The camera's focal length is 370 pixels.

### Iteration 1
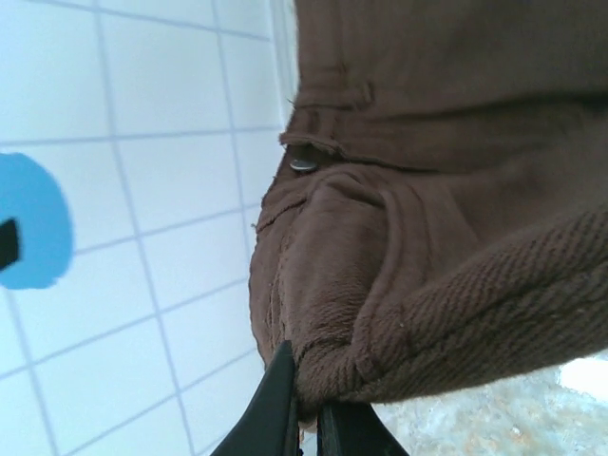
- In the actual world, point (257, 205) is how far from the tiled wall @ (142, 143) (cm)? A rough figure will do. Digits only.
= 12
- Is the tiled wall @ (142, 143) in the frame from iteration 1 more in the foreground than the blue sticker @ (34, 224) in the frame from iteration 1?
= No
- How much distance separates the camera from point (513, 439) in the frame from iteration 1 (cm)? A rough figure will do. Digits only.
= 24

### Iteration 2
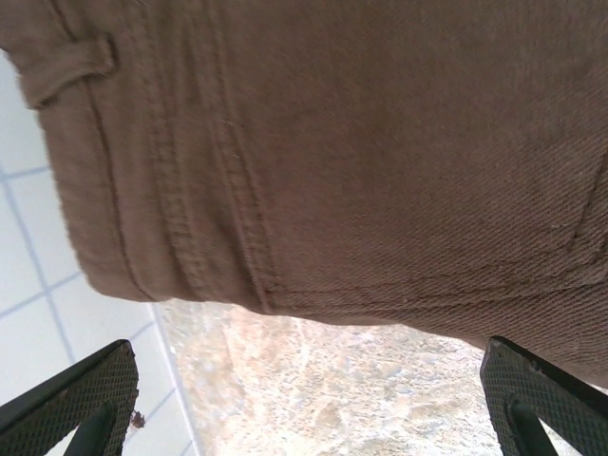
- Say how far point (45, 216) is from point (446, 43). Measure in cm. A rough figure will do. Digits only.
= 24

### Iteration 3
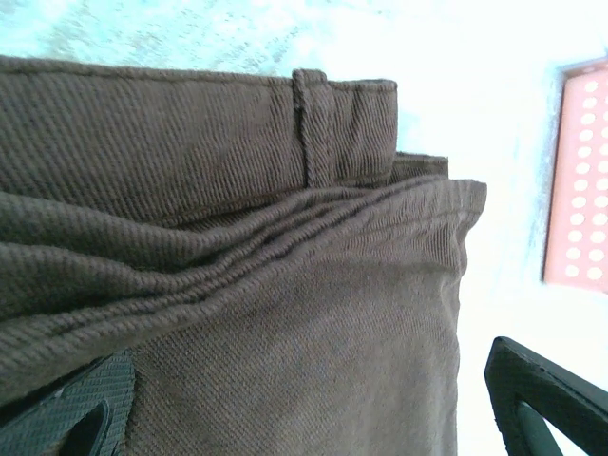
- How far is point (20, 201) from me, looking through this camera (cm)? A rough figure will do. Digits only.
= 8
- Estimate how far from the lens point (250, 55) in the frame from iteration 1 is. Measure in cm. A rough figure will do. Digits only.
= 34
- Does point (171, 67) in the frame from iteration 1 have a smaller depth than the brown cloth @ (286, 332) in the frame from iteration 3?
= No
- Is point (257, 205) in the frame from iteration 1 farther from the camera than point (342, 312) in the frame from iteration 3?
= Yes
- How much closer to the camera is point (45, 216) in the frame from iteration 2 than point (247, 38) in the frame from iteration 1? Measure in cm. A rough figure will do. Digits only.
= 12
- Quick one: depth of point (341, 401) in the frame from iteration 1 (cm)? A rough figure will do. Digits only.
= 6
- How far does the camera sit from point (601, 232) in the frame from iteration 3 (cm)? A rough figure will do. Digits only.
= 29
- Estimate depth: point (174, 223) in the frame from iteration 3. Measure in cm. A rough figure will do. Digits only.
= 10
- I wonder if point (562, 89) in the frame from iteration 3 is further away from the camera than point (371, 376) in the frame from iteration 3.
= Yes
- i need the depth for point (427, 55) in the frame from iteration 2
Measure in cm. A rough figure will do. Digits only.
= 11
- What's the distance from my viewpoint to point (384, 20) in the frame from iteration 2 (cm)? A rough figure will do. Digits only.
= 11
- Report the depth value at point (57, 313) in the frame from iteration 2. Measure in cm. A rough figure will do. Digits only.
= 23
